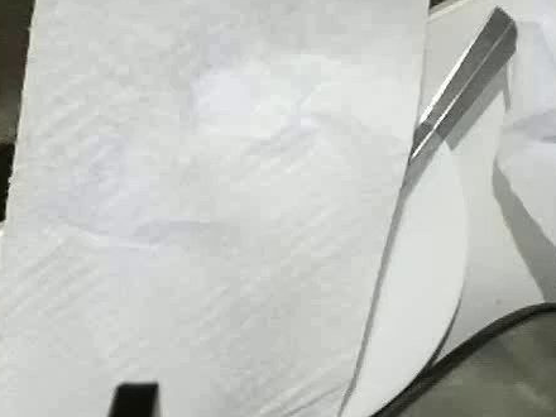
Looking at this photo, what's the depth of the point located at [427, 268]? Give it in centimeters. 42.4
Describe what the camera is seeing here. A close-up of a large white, slightly wrinkled sheet, with a curved white surface and a shiny silver bar-like piece to its right, and a dark curved edge at the lower right.
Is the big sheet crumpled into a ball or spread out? It's spread out, with a few light wrinkles.
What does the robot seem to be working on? It may be about to handle the white sheet, but the exact task isn't clear from this view.
